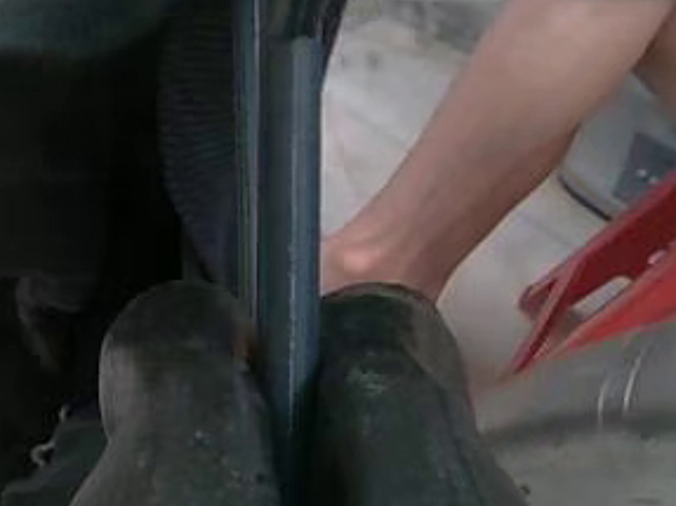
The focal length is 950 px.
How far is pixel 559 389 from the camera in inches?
18.31

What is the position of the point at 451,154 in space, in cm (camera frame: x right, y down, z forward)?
(9.3, -8.2, 81.9)

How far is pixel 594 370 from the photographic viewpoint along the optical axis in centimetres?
45.6

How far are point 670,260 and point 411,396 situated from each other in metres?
0.805

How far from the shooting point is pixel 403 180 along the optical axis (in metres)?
0.842

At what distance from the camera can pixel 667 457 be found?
414 mm

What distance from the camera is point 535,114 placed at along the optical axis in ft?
2.580

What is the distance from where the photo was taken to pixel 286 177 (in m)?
0.082

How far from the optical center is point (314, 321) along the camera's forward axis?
8.0 cm

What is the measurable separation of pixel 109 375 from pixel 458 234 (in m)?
0.800

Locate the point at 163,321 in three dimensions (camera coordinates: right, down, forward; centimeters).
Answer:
(-1.5, 0.6, 7.9)

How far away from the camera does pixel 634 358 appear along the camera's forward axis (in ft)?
1.444

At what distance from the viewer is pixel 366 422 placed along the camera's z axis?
0.069 metres

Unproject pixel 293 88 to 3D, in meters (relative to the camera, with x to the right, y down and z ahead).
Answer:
(-0.004, -0.014, 0.082)

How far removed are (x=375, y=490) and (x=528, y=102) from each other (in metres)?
0.745
